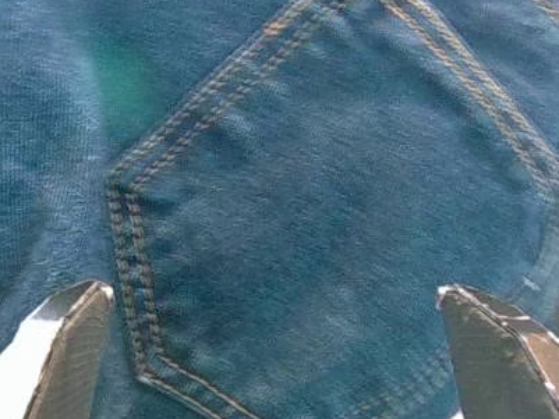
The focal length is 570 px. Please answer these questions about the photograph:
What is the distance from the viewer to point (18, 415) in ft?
0.221

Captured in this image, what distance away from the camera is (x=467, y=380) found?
102 millimetres

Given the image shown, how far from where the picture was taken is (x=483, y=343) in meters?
0.096

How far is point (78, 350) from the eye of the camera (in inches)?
3.39

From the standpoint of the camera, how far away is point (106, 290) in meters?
0.100

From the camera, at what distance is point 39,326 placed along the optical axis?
0.273 ft

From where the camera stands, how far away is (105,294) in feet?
0.329

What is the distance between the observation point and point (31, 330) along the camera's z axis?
8.2cm
